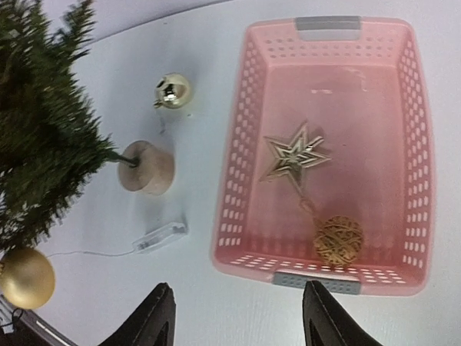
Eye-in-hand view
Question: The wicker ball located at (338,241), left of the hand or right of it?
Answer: right

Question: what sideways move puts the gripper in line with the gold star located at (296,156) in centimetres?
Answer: right: 7.3 cm

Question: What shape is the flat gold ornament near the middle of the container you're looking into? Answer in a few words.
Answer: A pointed star

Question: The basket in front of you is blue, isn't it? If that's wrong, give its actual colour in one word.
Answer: Pink

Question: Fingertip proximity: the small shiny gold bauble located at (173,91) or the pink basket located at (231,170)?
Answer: the pink basket

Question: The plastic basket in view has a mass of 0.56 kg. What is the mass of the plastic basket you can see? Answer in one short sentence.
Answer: The plastic basket has a mass of 0.56 kg.

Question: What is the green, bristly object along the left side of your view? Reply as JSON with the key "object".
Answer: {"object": "artificial Christmas tree"}

